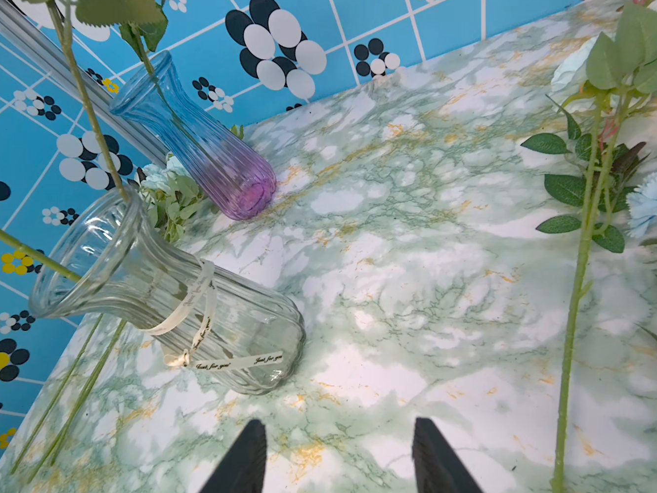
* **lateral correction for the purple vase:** Left
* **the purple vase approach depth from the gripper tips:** 41.0 cm
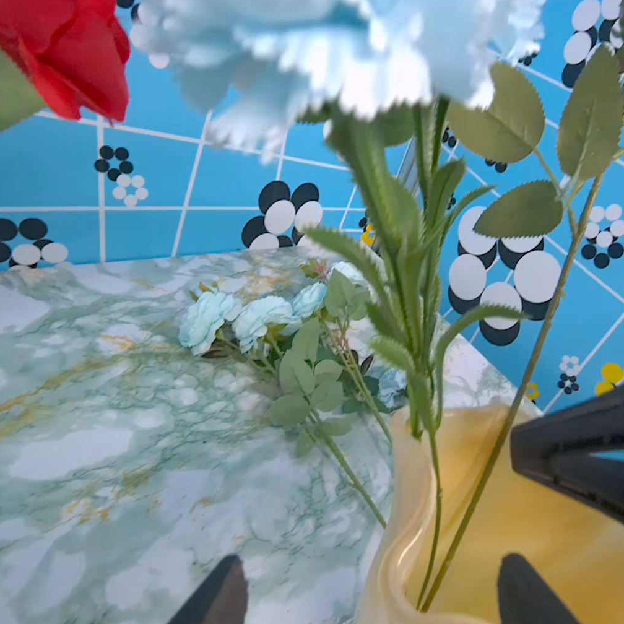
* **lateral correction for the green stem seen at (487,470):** Right
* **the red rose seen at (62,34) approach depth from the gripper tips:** 12.3 cm
